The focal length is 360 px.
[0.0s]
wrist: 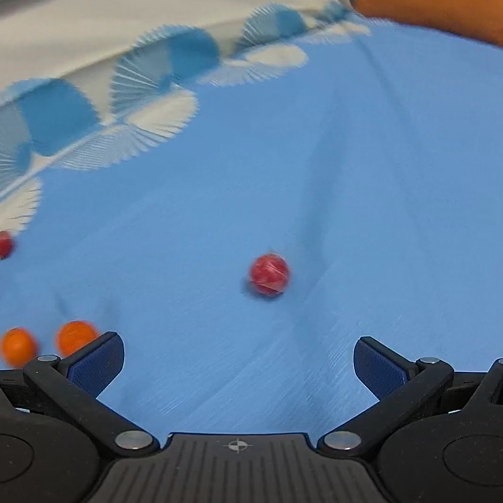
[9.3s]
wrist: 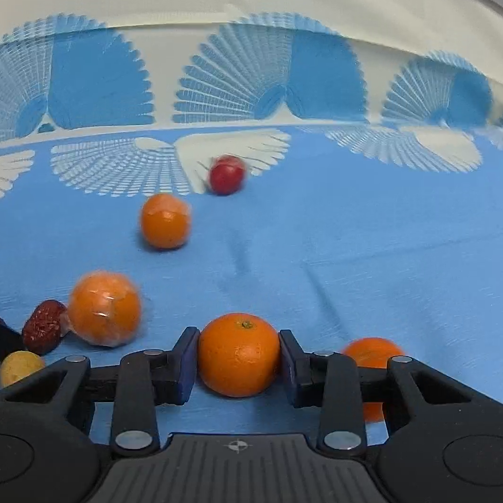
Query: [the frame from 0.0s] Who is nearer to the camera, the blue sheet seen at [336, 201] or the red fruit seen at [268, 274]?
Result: the red fruit
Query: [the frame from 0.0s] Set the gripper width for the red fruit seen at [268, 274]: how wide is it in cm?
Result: 3.1cm
